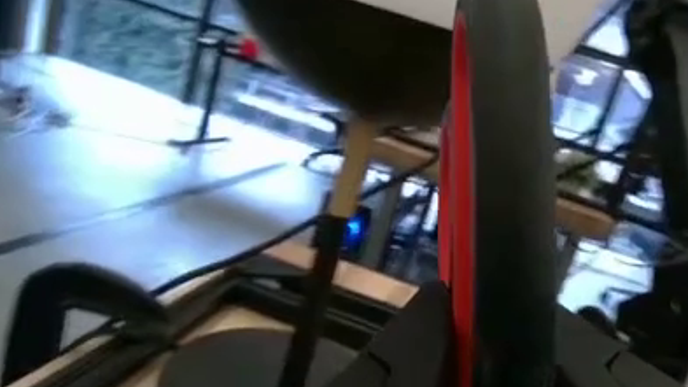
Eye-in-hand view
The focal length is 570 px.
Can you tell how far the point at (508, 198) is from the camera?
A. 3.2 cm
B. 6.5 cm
B
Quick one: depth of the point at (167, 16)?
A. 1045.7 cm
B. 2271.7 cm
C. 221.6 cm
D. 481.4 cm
D
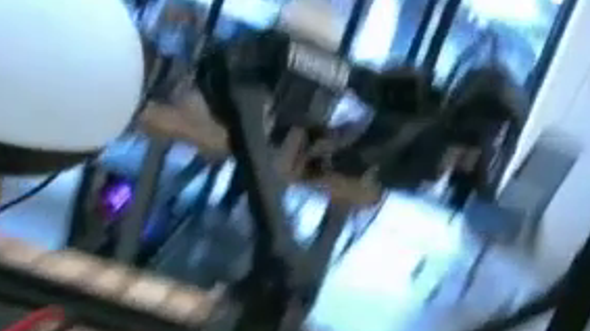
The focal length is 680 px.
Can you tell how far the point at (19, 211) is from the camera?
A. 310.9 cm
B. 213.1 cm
A
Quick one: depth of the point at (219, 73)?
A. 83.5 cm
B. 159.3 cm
A
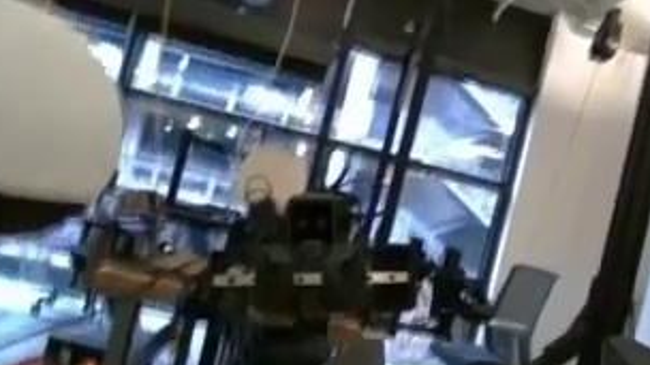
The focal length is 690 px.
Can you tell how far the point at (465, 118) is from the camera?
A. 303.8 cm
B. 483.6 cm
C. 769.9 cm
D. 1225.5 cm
B
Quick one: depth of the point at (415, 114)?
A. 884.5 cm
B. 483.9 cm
B
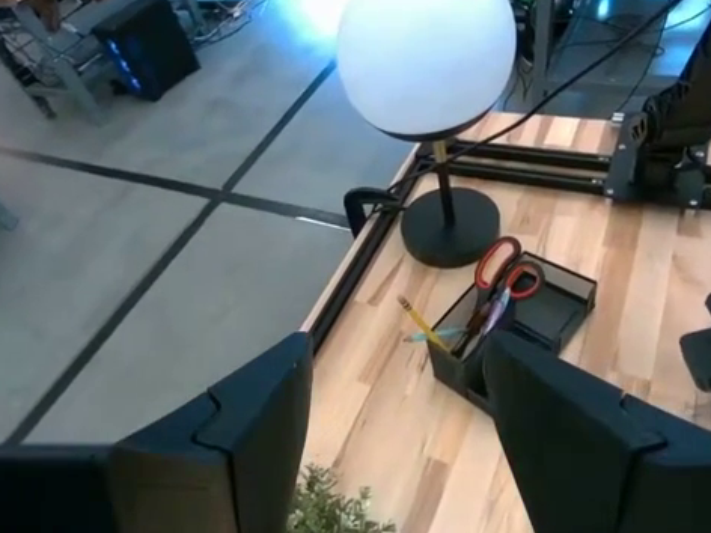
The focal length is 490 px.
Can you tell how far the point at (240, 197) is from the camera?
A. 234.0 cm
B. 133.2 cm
A
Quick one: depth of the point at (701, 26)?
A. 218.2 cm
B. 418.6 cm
A
